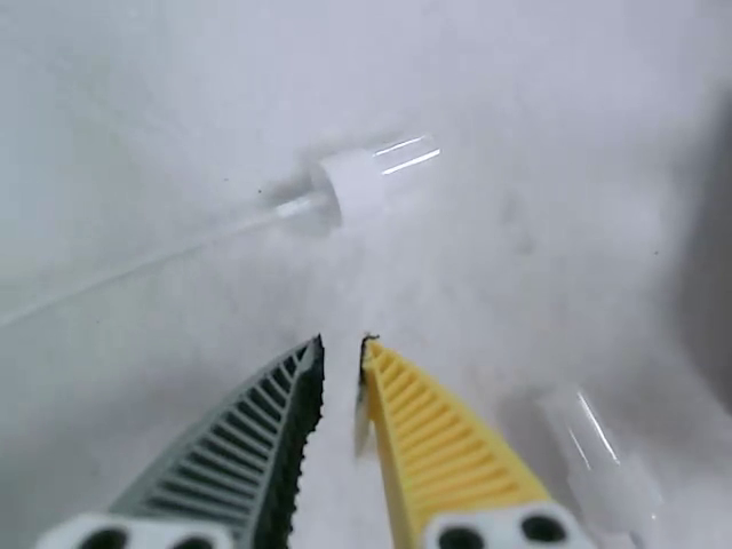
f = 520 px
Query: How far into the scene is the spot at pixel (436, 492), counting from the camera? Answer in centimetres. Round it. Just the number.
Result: 9
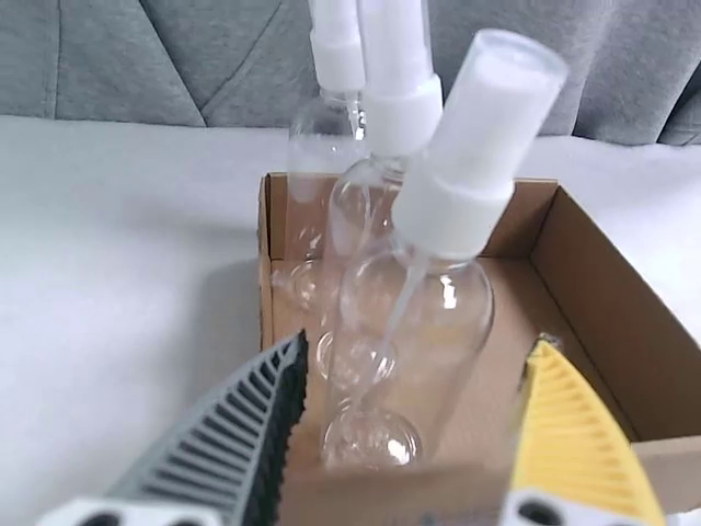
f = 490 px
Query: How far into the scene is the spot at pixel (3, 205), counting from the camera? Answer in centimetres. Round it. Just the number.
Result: 33
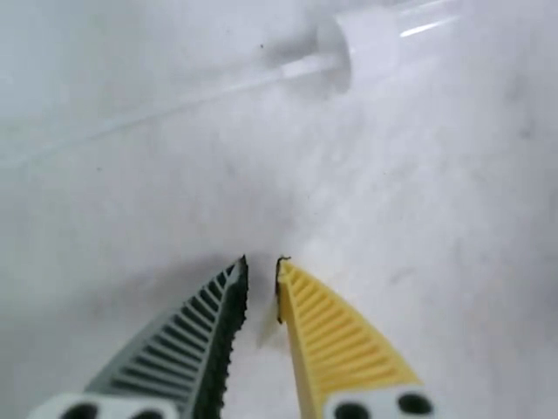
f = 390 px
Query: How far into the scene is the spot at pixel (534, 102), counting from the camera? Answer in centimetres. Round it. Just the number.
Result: 16
